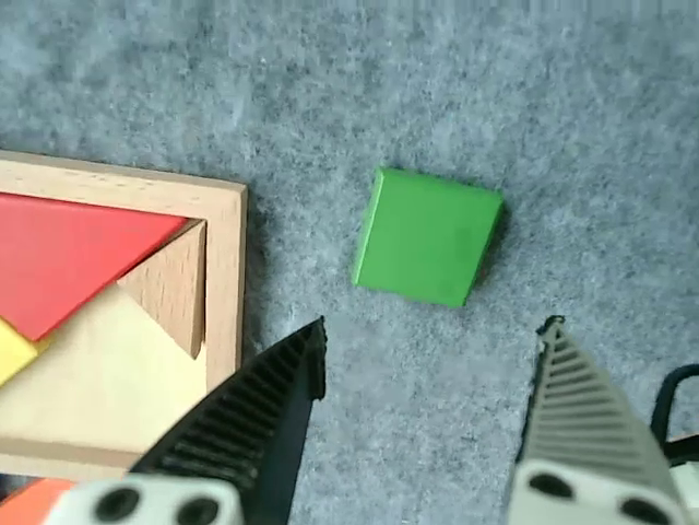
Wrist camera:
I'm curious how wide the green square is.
about 3.5 centimeters

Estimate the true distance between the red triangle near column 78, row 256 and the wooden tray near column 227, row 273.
about 4.2 centimeters

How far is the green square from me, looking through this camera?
about 13.7 centimeters

